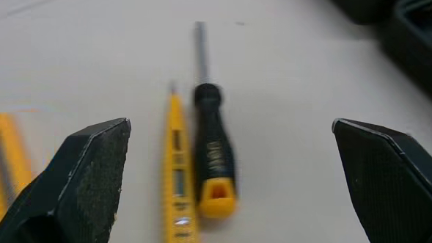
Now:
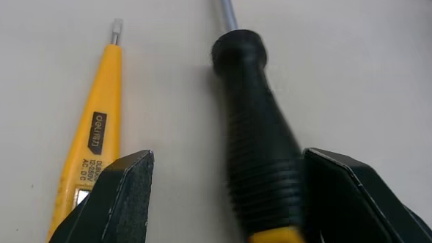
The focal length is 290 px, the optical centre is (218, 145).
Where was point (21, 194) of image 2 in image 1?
[146, 210]
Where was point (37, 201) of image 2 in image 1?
[156, 212]
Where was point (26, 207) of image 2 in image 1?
[150, 216]
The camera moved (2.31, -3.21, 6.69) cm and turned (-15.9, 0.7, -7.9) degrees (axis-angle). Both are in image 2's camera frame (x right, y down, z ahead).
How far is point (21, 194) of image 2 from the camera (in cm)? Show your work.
Match in image 1: (146, 210)
Lens distortion: small
Without the rotation = (146, 210) rotated by (15.9, -0.7, 7.9) degrees = (141, 118)
Shift in x = 141 − 21 = 120 px
Pixels from centre = 141 − 218 = -77 px
Depth = (focal length × move right − pixels from centre × move ahead) ÷ shift = (290 × 2.31 − (-77) × 6.69) ÷ 120 = (669.9 − (-515.13)) ÷ 120 = 1185.03 ÷ 120 = 9.9 cm
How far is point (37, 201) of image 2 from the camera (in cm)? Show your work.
Match in image 1: (156, 212)
Lens distortion: small
Without the rotation = (156, 212) rotated by (15.9, -0.7, 7.9) degrees = (151, 121)
Shift in x = 151 − 37 = 114 px
Pixels from centre = 151 − 218 = -67 px
Depth = (focal length × move right − pixels from centre × move ahead) ÷ shift = (290 × 2.31 − (-67) × 6.69) ÷ 114 = (669.9 − (-448.23)) ÷ 114 = 1118.13 ÷ 114 = 9.8 cm
